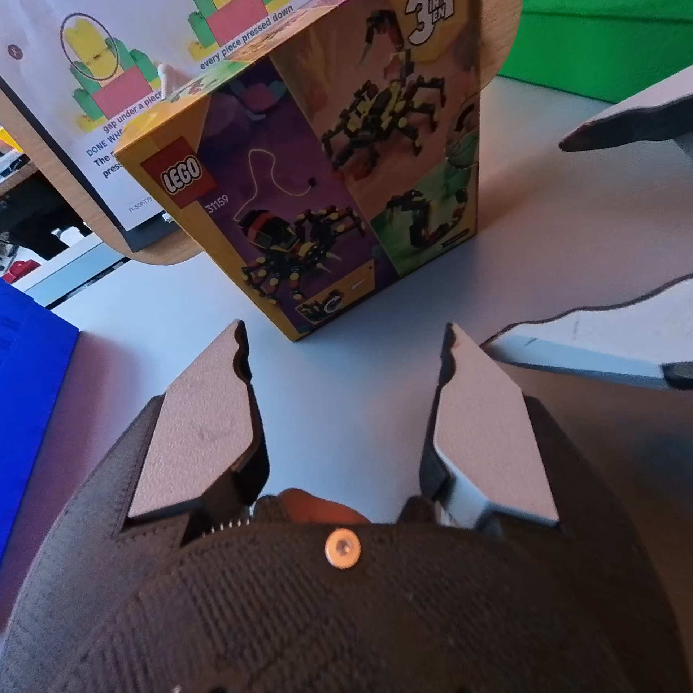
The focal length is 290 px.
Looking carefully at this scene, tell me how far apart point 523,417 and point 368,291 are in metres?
0.15

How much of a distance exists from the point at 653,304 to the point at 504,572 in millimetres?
87

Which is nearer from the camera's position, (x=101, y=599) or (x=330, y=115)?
(x=101, y=599)

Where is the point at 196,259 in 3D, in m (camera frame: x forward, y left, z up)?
(0.338, 0.175, 0.101)

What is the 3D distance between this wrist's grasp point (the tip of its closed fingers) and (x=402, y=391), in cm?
5.8

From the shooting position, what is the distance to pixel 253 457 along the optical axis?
70 mm

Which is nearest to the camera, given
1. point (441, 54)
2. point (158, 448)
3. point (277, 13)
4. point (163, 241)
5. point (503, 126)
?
point (158, 448)

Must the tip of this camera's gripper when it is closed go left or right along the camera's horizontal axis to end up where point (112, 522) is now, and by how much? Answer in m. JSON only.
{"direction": "left", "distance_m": 0.046}

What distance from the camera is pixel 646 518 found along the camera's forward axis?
4.45 inches

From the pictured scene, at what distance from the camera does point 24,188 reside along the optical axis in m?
1.32

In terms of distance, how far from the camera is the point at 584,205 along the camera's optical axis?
0.19 m

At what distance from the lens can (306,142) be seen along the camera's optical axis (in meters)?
0.13

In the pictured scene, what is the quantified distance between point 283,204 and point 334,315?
3.51 inches

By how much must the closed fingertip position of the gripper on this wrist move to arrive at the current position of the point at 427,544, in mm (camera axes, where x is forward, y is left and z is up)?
(-102, -14, -49)

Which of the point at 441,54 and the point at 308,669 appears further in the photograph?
the point at 441,54

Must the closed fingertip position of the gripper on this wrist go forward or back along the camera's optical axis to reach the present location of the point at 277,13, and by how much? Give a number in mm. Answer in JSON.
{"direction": "forward", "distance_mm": 27}

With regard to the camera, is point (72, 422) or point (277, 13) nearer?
point (277, 13)

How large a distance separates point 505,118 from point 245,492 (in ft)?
1.17

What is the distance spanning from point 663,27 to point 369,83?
0.21 metres

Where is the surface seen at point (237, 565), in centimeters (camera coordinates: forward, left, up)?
(4.8, 1.8, -3.6)

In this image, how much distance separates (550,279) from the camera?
0.17 metres

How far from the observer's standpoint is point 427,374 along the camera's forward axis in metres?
0.17

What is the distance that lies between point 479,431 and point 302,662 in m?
0.06

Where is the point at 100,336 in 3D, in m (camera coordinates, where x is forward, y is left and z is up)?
(0.325, 0.274, 0.011)

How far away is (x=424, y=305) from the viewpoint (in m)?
0.20

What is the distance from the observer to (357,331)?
0.21 metres

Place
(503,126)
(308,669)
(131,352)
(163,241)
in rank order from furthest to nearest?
(131,352) → (503,126) → (163,241) → (308,669)
